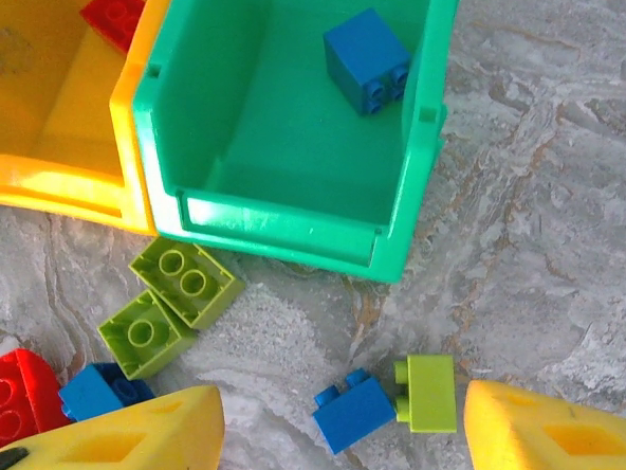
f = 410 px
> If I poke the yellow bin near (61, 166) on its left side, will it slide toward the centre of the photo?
Yes
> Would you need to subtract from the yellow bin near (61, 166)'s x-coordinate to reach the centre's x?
No
